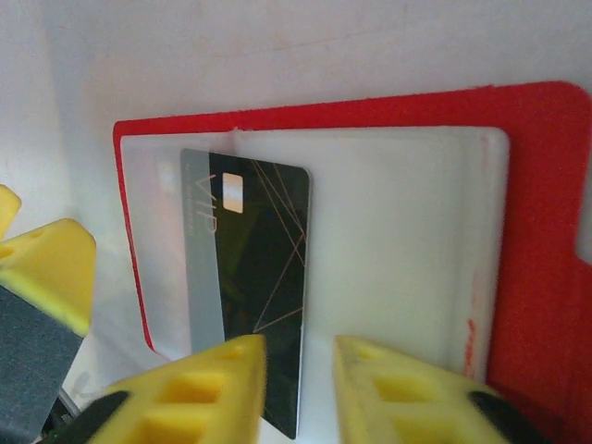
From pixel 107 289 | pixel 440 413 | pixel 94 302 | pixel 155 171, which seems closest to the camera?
pixel 440 413

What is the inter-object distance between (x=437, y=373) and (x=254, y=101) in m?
0.086

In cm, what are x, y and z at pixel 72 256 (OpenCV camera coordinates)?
(-7.8, 1.2, 12.6)

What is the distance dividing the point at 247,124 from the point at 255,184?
0.019m

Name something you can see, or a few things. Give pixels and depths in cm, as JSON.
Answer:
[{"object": "open wallet", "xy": [546, 232], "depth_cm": 6.4}]

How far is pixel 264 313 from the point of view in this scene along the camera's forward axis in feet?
0.381

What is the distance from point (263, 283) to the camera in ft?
0.371

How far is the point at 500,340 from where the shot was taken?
0.238ft

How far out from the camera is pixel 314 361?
106mm

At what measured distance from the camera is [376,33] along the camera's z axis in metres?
0.080

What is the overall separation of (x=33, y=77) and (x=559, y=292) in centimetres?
29.3

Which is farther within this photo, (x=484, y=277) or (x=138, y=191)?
(x=138, y=191)

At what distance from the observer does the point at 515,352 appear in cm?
7.1

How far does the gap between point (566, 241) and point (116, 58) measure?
0.175 metres

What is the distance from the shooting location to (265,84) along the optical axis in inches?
4.12

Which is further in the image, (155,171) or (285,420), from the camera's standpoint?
(155,171)

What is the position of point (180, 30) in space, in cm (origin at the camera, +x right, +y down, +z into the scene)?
(-3.9, -6.6, 12.5)

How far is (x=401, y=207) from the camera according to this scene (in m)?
0.079
